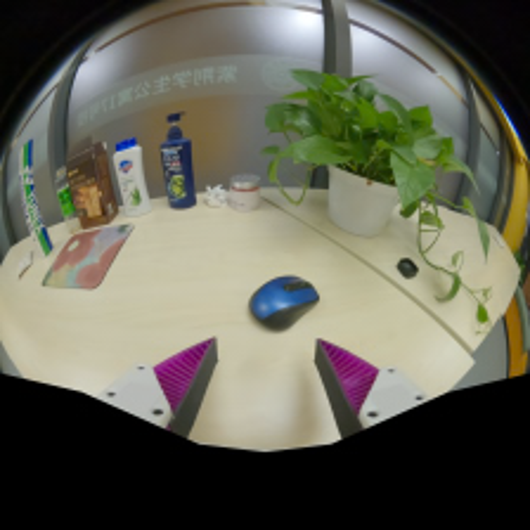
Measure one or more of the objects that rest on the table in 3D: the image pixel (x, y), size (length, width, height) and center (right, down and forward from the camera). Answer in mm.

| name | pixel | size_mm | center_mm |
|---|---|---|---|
| blue computer mouse | [278, 304] | [83, 51, 38] | [24, 48, 251] |

